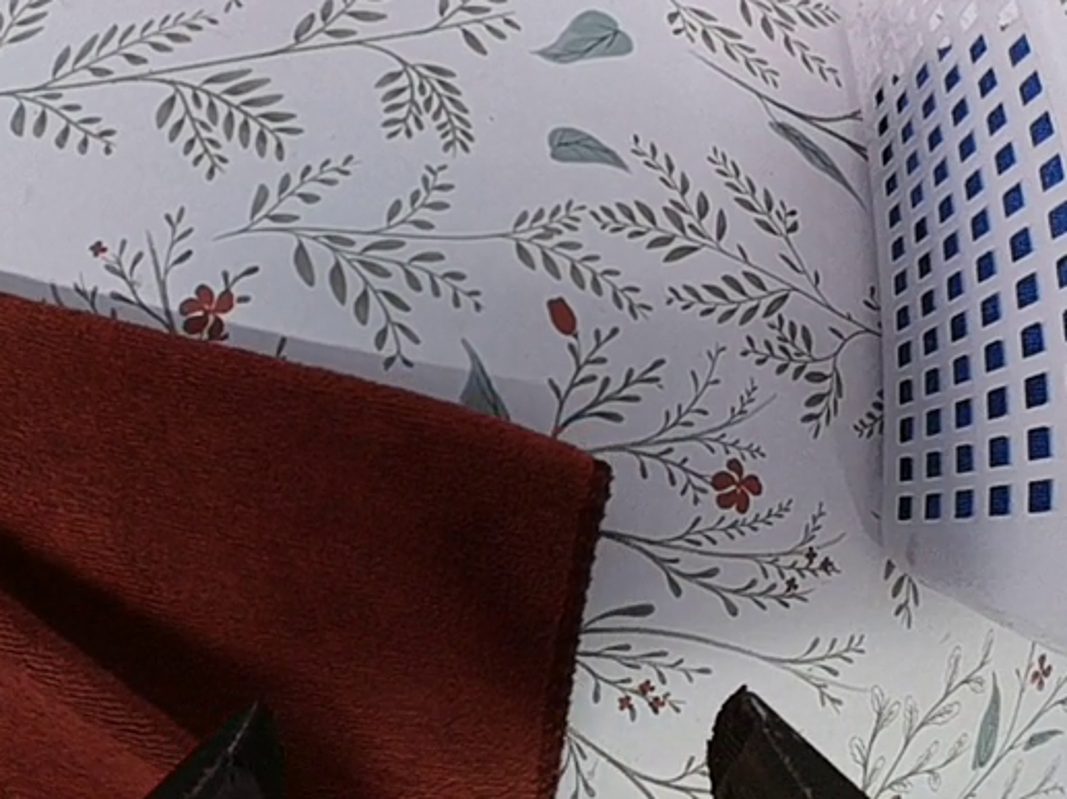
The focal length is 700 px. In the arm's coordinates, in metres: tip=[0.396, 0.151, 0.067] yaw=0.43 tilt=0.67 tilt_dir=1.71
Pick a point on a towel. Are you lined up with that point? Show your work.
Towel: at (110, 535)
Where the gripper would land, going straight down: (441, 665)
Offset right in the image: about -0.072 m
Offset up in the image: about 0.028 m
Image right, in the arm's axes = (cos(yaw), sin(yaw)) = (cos(0.43), sin(0.43)) = (0.909, 0.417)
Image up, in the arm's axes = (-sin(yaw), cos(yaw)) = (-0.417, 0.909)
Move = offset right * image right + offset up * image up = -0.072 * (0.909, 0.417) + 0.028 * (-0.417, 0.909) = (-0.077, -0.005) m
New position = tip + move = (0.396, 0.151) + (-0.077, -0.005) = (0.319, 0.146) m
Distance to move = sqrt((-0.077)^2 + (-0.005)^2) = 0.077 m
Lined up (within 0.02 m)? 0.077 >= 0.02, so no
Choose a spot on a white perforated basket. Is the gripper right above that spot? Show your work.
White perforated basket: at (1014, 349)
Where the gripper would land, going straight down: (441, 665)
Offset right in the image: about 0.110 m
Offset up in the image: about 0.060 m
Image right, in the arm's axes = (cos(yaw), sin(yaw)) = (cos(0.43), sin(0.43)) = (0.909, 0.417)
Image up, in the arm's axes = (-sin(yaw), cos(yaw)) = (-0.417, 0.909)
Move = offset right * image right + offset up * image up = 0.110 * (0.909, 0.417) + 0.060 * (-0.417, 0.909) = (0.075, 0.100) m
New position = tip + move = (0.396, 0.151) + (0.075, 0.100) = (0.471, 0.251) m
Distance to move = sqrt(0.075^2 + 0.100^2) = 0.125 m
Lined up (within 0.02 m)? 0.125 >= 0.02, so no
